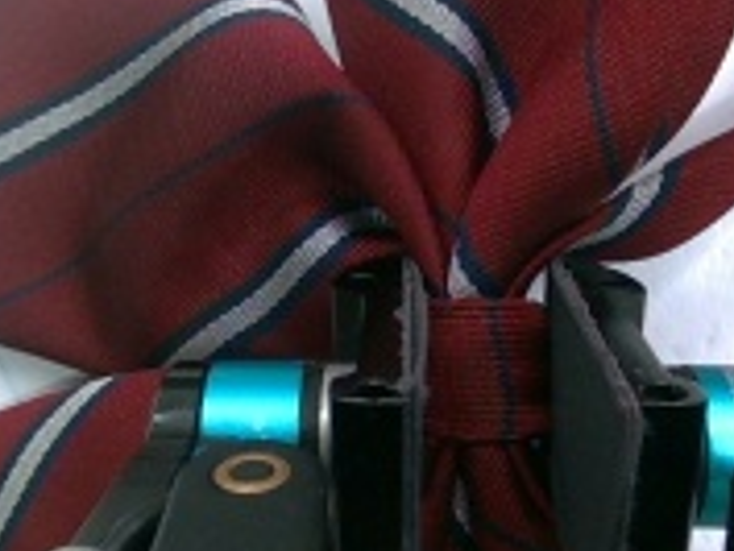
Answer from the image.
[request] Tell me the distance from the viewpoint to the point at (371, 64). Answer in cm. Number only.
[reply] 9.2
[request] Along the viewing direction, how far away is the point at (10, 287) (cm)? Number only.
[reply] 9.7
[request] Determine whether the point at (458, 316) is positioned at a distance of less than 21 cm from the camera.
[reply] yes
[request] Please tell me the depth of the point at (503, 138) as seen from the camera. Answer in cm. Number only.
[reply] 8.9
